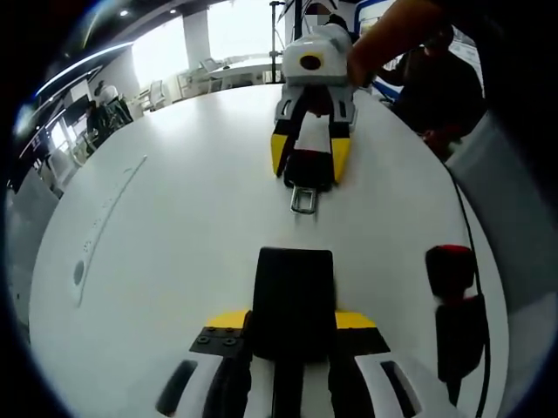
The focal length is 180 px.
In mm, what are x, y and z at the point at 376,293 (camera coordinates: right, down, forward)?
(72, 59, 131)

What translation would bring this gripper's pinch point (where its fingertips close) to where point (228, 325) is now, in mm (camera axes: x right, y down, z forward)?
(-34, -5, -33)

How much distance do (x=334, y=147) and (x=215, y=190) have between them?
0.140 metres

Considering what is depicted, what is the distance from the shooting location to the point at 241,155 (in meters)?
0.239

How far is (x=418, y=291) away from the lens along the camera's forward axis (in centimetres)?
12.8

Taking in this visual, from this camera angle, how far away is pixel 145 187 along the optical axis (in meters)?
0.211

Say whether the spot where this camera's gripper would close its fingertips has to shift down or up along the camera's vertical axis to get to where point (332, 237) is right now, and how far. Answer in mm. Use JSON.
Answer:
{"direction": "up", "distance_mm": 45}

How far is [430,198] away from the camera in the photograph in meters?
0.193

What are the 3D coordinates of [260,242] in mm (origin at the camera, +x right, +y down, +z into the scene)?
(-24, 18, 161)

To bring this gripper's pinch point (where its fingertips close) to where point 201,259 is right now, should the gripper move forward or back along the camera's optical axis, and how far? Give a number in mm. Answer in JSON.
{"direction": "forward", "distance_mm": 35}

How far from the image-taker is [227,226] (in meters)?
0.171

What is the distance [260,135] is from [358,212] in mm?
197

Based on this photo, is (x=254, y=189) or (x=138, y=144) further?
(x=138, y=144)

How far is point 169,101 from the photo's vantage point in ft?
8.660

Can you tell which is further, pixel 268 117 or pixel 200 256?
pixel 268 117

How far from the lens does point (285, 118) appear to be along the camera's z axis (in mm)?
194

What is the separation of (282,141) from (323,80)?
0.096m

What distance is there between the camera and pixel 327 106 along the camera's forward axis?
0.220 meters

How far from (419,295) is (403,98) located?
42.71 inches

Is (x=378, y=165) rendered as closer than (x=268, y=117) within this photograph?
Yes

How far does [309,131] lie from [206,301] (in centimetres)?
28.1

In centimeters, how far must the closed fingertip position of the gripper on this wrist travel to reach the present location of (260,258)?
4.1

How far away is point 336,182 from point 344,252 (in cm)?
8.8

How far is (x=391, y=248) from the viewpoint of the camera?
0.507ft

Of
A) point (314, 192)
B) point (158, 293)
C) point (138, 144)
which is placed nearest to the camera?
point (158, 293)

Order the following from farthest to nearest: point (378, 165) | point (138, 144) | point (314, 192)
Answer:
point (138, 144) → point (378, 165) → point (314, 192)

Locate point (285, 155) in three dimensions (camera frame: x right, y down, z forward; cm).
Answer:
(-0.3, -7.6, 19.9)
